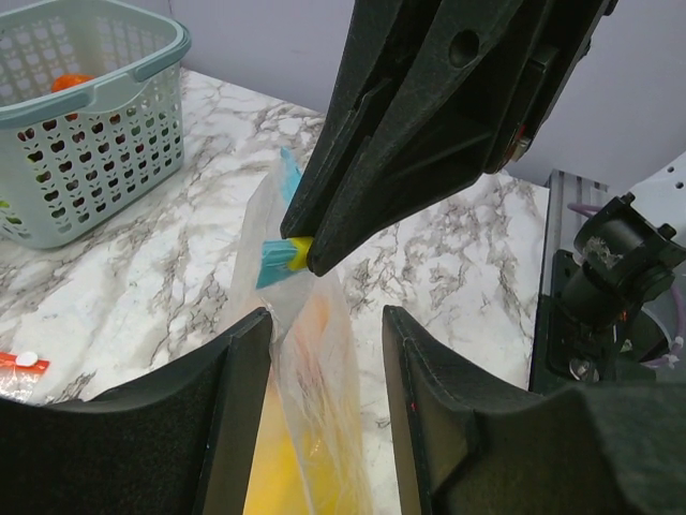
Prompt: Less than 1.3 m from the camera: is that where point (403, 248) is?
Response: Yep

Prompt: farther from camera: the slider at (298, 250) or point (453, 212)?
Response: Point (453, 212)

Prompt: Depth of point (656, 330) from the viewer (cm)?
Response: ~49.7 cm

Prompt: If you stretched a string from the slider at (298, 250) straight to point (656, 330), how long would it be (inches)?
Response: ~21.0 in

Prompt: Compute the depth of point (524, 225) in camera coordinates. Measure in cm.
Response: ~59.9 cm

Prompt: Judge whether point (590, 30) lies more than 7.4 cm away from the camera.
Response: Yep

